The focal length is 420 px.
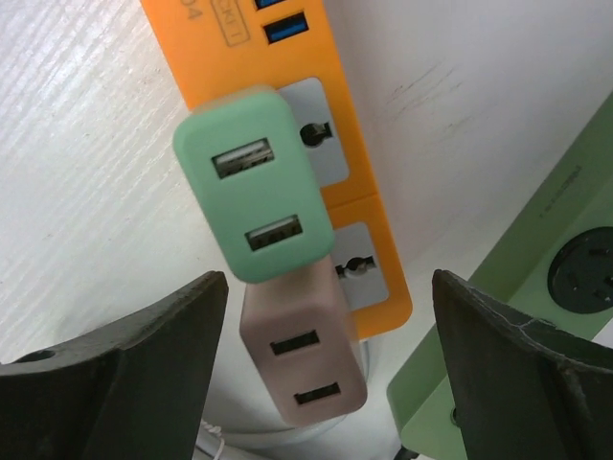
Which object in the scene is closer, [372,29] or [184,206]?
[372,29]

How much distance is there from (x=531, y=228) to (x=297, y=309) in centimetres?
11.4

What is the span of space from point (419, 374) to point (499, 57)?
0.14m

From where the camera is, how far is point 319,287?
0.11 meters

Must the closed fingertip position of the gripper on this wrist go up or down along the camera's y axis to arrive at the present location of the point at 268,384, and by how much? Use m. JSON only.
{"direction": "down", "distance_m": 0.025}

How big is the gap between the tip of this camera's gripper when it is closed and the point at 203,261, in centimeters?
6.2

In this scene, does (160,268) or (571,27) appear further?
(160,268)

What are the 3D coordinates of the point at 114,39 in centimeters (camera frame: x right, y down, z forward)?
(-6.8, -6.8, 15.1)

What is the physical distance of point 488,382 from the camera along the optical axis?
0.304 feet

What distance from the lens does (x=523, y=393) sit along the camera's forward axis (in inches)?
2.97

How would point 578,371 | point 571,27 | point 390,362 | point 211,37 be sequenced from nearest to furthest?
point 578,371, point 211,37, point 571,27, point 390,362

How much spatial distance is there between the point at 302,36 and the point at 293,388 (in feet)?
0.33

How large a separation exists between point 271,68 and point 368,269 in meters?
0.08

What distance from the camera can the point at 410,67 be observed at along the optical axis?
0.505ft

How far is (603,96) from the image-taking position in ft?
0.52

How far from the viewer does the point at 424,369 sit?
0.19 metres

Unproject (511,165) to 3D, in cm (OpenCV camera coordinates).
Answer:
(8.6, -2.7, 16.8)

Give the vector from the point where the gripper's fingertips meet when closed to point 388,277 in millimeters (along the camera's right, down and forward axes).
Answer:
(23, 0, 3)

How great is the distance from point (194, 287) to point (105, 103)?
83mm

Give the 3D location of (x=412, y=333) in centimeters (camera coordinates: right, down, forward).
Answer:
(5.2, 5.0, 19.8)

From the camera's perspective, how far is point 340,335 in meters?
0.11

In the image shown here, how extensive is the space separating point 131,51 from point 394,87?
9.7cm

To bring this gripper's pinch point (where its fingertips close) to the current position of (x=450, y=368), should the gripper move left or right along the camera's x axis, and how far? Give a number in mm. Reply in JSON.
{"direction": "right", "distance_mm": 37}

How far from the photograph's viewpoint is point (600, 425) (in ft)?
0.18

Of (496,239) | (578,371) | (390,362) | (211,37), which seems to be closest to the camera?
(578,371)

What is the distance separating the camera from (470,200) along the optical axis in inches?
6.83

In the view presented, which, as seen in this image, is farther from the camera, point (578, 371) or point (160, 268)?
point (160, 268)
